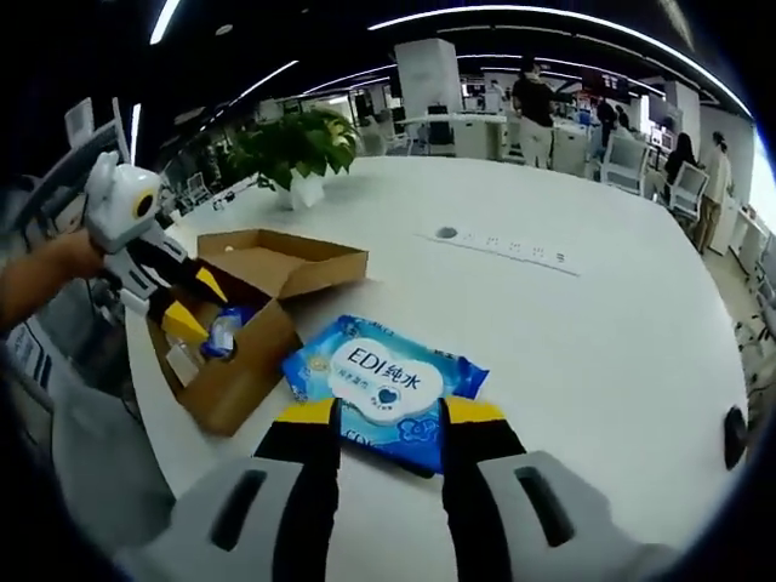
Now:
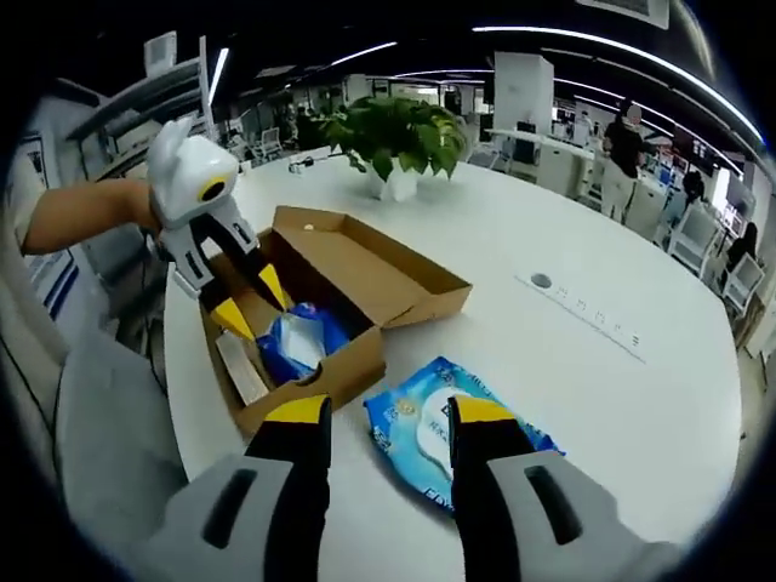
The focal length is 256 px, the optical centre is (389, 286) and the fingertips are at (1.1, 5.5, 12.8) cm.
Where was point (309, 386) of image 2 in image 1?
[232, 361]
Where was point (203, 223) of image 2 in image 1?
[137, 246]
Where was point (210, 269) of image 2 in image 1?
[153, 281]
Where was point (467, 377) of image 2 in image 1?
[369, 325]
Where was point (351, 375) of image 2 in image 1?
[267, 348]
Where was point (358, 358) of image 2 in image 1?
[264, 330]
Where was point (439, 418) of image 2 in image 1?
[347, 366]
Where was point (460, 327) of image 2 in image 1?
[368, 290]
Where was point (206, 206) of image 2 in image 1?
[139, 227]
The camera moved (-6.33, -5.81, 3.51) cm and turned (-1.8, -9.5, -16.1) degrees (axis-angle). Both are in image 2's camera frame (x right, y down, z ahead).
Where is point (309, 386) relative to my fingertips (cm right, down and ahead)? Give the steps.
Same point in image 1: (232, 361)
Lens distortion: large, but it mostly cancels out here
With the camera's turn undone = (232, 361) rotated by (1.8, 9.5, 16.1) degrees = (274, 310)
Disparity in y = 310 - 386 = -76 px
Pixels from centre = 310 - 286 = 24 px
Depth = (focal length * move down - pixels from centre * move ahead) / disparity = (256 * (-5.81) - 24 * 3.51) / (-76) = (-1487.36 - 84.24) / (-76) = -1571.6 / (-76) = 20.7 cm
Right of the camera: about -7.0 cm
Down from the camera: about 8.8 cm
From the fingertips = (right, down, depth) - fingertips = (-7.0, 8.8, 20.7) - (1.1, 5.5, 12.8) = (-8.1, 3.3, 7.9) cm
Between the fingers? no
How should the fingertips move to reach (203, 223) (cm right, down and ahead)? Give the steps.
Same point in image 1: (137, 246)
Lens distortion: too large to triangulate
Depth: about 19.1 cm
Right of the camera: about -17.7 cm
Down from the camera: about -6.0 cm
From the fingertips = (right, down, depth) - fingertips = (-17.7, -6.0, 19.1) - (1.1, 5.5, 12.8) = (-18.8, -11.5, 6.3) cm
Between the fingers? no
